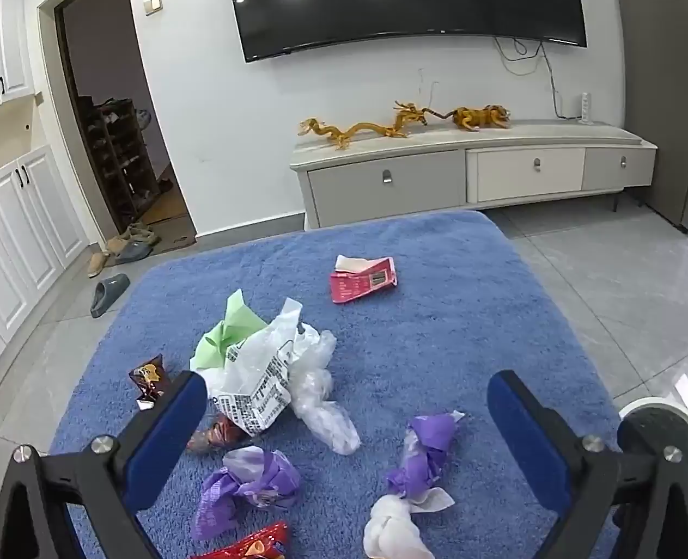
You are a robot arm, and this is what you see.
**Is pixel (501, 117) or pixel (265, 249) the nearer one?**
pixel (265, 249)

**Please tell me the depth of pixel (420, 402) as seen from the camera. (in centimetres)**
25.4

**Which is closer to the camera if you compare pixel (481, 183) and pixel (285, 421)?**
pixel (285, 421)

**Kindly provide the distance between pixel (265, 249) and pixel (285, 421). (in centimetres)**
30.0

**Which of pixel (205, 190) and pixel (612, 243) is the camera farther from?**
pixel (205, 190)

